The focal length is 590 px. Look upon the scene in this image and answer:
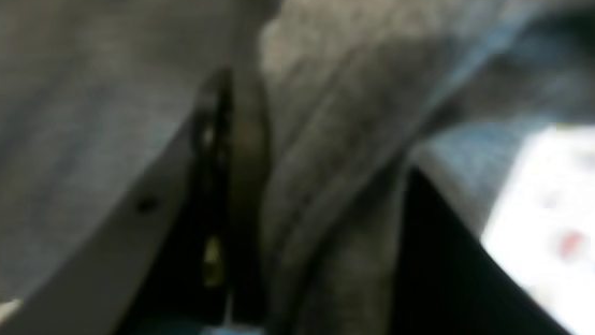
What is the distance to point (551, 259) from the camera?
0.736 feet

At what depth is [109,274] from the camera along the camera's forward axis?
71mm

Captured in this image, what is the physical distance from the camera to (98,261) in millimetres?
73

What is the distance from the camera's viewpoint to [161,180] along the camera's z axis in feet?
0.29

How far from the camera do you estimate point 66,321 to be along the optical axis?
6.3 cm

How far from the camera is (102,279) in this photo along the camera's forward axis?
0.07 meters

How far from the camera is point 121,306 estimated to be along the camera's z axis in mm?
65

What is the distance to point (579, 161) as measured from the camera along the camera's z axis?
0.21 metres

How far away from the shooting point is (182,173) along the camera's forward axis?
0.296 feet

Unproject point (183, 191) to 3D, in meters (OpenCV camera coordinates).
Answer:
(-0.017, 0.004, 0.086)
